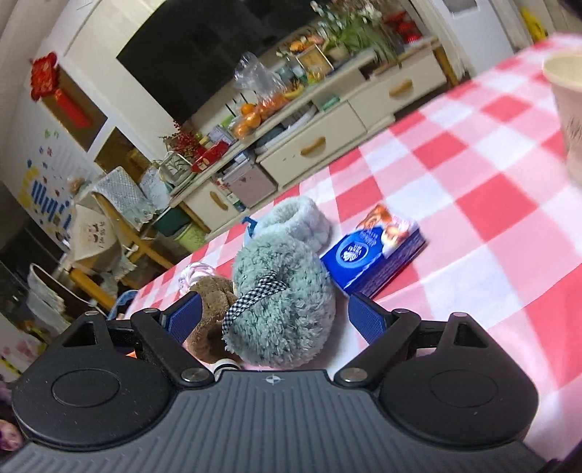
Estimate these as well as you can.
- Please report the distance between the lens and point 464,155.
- 8.5 inches
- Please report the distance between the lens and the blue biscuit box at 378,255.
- 7.0 inches
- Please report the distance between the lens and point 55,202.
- 75.9 inches
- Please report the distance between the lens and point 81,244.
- 51.5 inches
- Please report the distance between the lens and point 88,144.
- 62.2 inches
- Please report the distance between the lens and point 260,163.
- 53.5 inches
